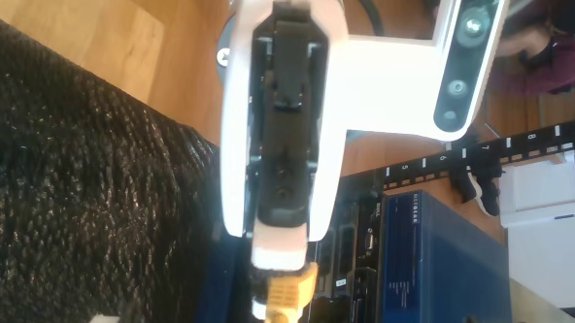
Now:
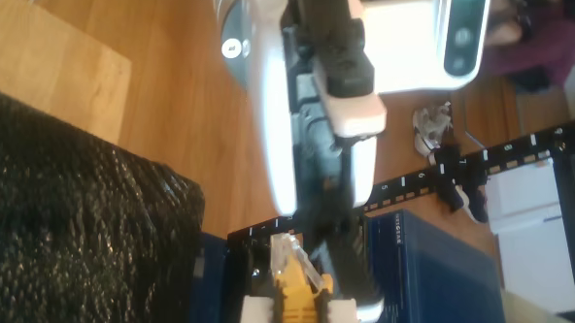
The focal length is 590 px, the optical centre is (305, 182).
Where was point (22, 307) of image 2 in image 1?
[50, 252]
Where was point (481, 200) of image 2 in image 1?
[494, 192]
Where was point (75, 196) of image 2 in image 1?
[106, 150]
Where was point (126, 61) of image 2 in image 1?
[160, 24]
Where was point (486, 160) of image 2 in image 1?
[508, 147]
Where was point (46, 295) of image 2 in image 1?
[72, 242]
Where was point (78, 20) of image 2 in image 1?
out of view
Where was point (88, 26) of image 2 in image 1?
out of view
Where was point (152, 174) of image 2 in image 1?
[179, 135]
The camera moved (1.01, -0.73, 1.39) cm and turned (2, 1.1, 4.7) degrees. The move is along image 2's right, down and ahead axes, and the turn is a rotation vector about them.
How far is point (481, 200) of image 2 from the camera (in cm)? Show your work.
Same point in image 1: (494, 192)
Lens distortion: small
Without the rotation = (494, 192) rotated by (-2, -1.1, -4.7) degrees = (483, 197)
Parallax in y = 197 - 200 = -3 px, too small to triangulate
Depth by eye: about 319.5 cm
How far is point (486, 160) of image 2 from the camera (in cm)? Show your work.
Same point in image 1: (508, 147)
Lens distortion: small
Without the rotation = (508, 147) rotated by (-2, -1.1, -4.7) degrees = (492, 152)
Parallax in y = 152 - 160 = -8 px, too small to triangulate
Depth by eye: about 56.6 cm
